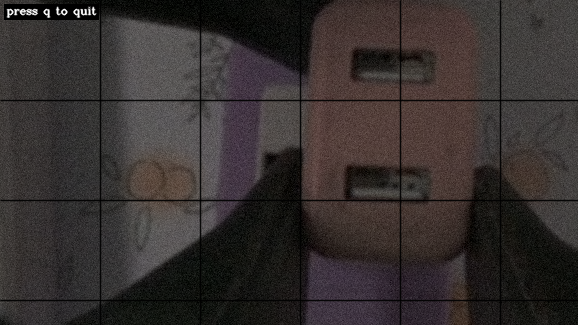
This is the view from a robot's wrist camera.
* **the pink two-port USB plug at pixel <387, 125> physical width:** 2.5 cm
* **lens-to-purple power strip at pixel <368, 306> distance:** 17.0 cm
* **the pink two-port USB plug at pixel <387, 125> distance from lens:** 12.6 cm
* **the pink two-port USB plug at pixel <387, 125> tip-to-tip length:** 3.9 cm
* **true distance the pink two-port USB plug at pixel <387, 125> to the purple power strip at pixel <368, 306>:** 5.9 cm
